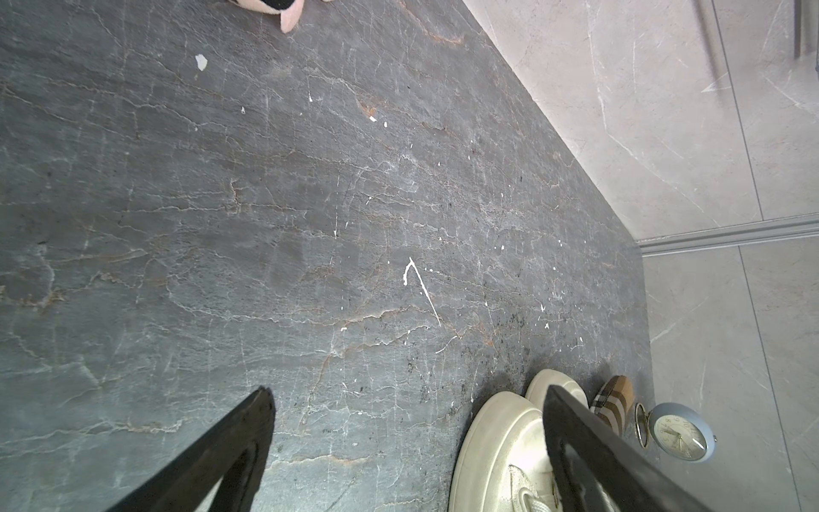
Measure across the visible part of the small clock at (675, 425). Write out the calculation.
Actual size ≈ 8.8 cm
Opposite edges: (666, 452), (682, 405)
Apparent size = √((682 − 666)² + (452 − 405)²) = 50 px
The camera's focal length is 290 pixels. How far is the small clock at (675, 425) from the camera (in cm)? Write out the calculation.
Distance = focal length × actual size ÷ apparent size = 290 × 8.8 ÷ 50 = 51.0 cm
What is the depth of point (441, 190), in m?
0.310
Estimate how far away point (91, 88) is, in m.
0.151
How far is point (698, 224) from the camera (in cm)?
72.0
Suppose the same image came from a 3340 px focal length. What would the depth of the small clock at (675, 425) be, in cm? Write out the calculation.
Distance = focal length × actual size ÷ apparent size = 3340 × 8.8 ÷ 50 = 587.8 cm
